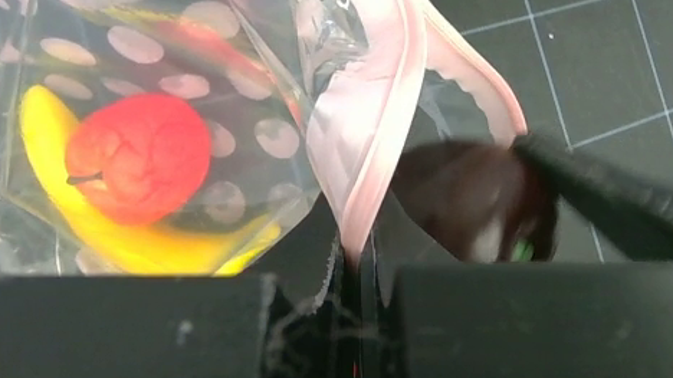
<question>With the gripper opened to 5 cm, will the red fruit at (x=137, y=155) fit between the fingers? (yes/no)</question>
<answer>No.</answer>
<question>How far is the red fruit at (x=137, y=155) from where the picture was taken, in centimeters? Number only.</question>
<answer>30.1</answer>
